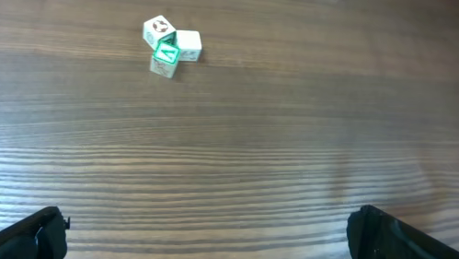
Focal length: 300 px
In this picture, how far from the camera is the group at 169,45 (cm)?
37.8cm or so.
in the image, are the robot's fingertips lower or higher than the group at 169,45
The robot's fingertips are lower in the image.
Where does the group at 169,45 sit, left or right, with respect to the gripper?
Left.
